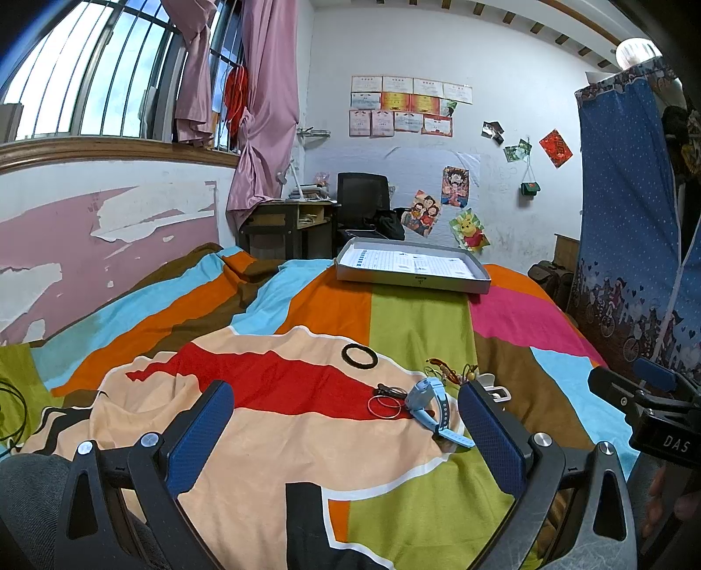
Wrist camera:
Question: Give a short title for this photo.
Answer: Gripper over a colourful bed

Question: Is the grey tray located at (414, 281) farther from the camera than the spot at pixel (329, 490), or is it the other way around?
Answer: The grey tray located at (414, 281).

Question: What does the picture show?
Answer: A gripper reaches over a bed with a colourful patterned cover, with a few small items on it and a desk, chair and wall decorations behind.

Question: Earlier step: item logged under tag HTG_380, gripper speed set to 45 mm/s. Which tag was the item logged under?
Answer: HTG_380

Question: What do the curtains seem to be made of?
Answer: They seem to be made of fabric.

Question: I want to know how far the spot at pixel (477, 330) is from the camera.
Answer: 49.9 cm.

